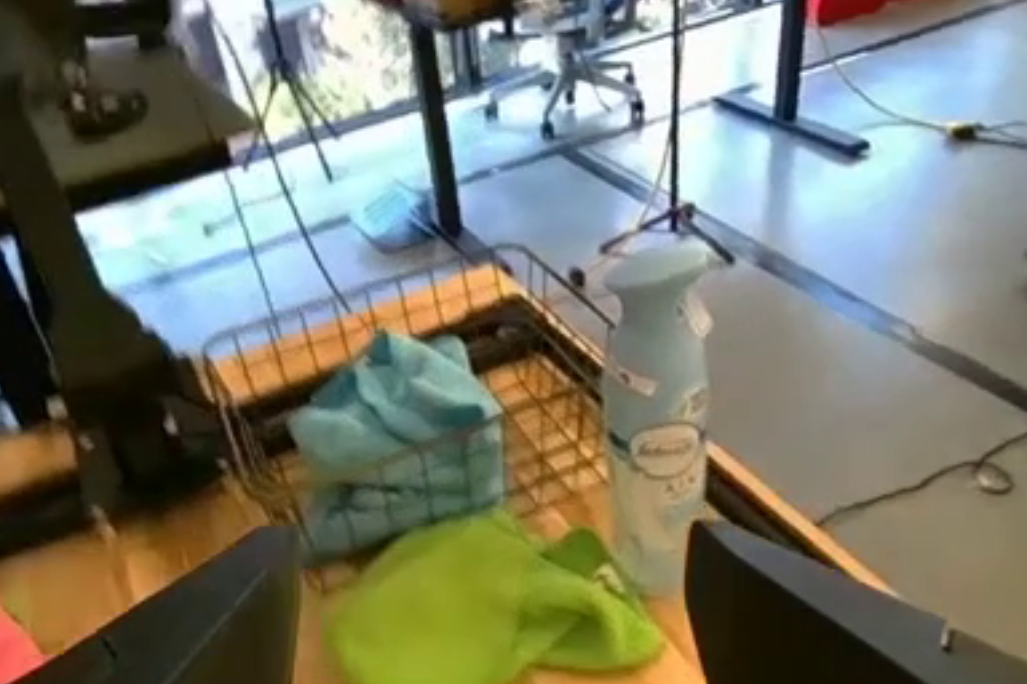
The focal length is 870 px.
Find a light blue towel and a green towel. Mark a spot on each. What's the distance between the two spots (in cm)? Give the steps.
Light blue towel: pixel (402, 474), depth: about 60.2 cm
Green towel: pixel (474, 607), depth: about 56.4 cm
Difference across the image: about 9.7 cm
Depth difference = 60.2 - 56.4 = 3.8 cm
Distance = sqrt(difference across the image^2 + depth difference^2) = sqrt(9.7^2 + 3.8^2) = 10.4 cm
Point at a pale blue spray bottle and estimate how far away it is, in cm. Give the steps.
Pixel: (659, 370)
Opposite edges: (605, 415), (704, 421)
Span in the image = sqrt((704 - 605)^2 + (421 - 415)^2) = 99 px
True span: about 5.4 cm
Depth = focal length * true span / span in the image = 870 * 5.4 / 99 = 47.5 cm
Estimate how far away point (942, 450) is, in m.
1.862
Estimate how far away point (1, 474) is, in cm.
79.3
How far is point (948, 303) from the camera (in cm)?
227.3
